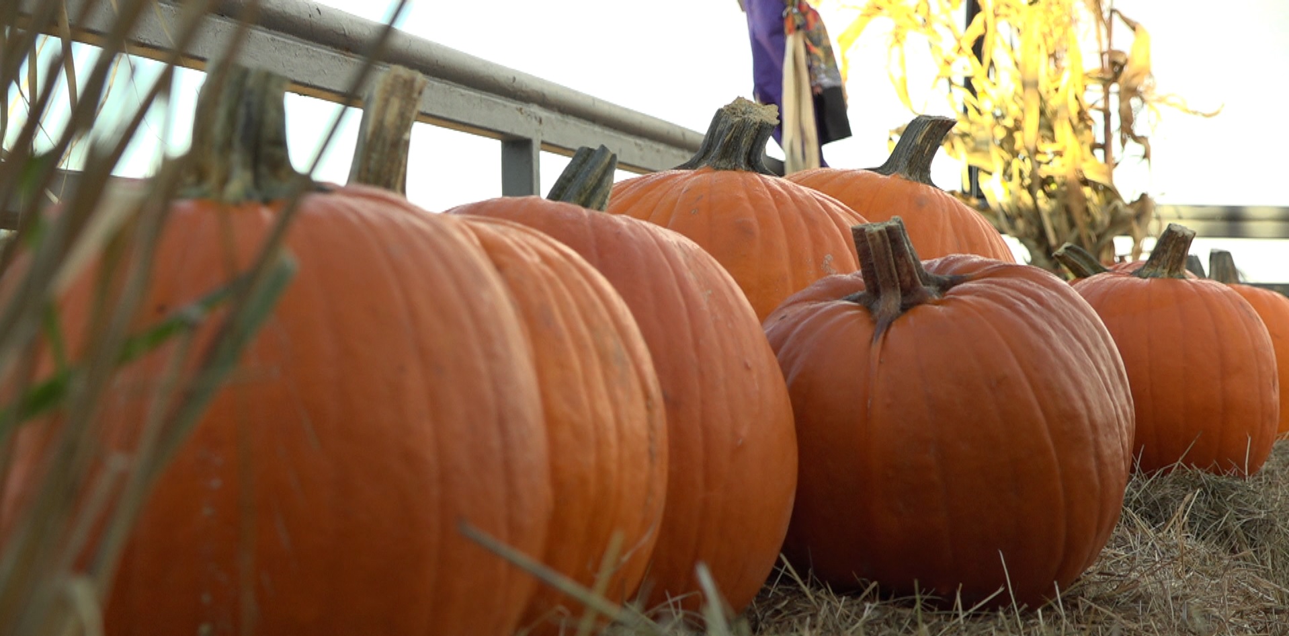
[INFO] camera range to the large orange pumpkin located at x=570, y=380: 106.8 centimeters
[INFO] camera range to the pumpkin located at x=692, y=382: 120.9 centimeters
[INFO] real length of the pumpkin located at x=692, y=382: 32.9 centimeters
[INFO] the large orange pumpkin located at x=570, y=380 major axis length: 34.1 centimeters
